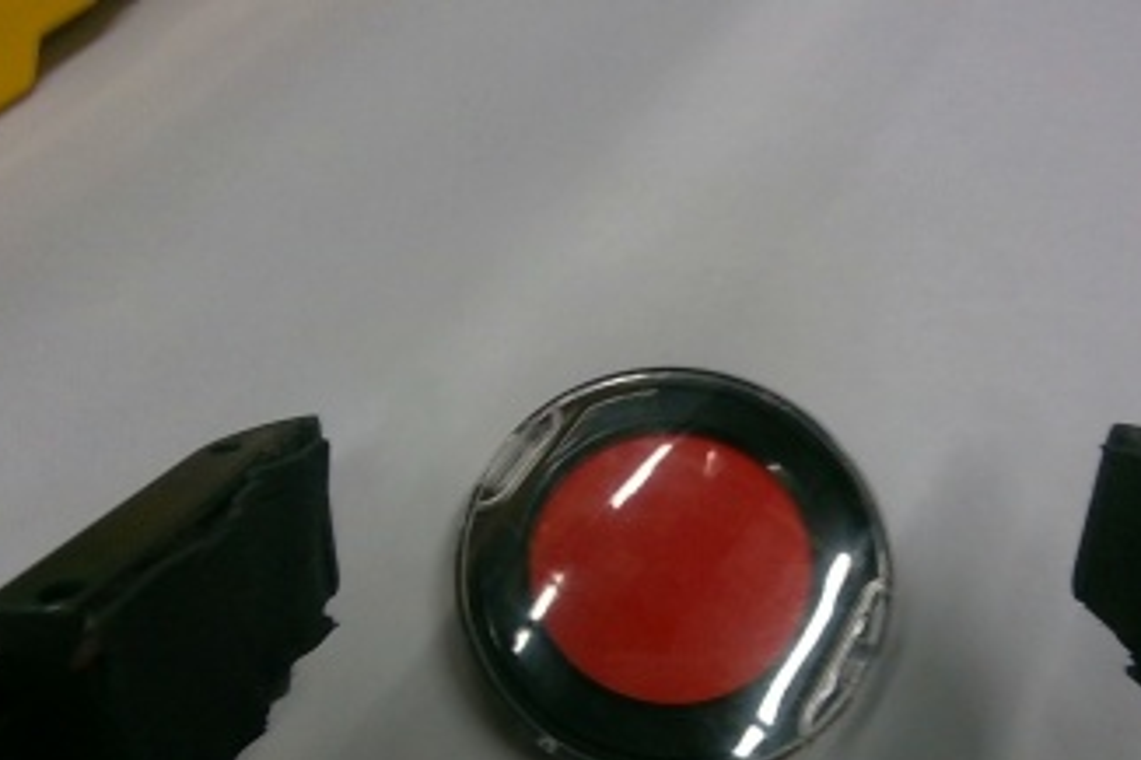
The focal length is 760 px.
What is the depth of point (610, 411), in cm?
12.0
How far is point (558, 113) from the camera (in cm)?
16.6
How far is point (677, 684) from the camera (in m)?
0.10
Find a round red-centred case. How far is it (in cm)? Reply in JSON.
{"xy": [677, 555], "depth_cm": 11.0}
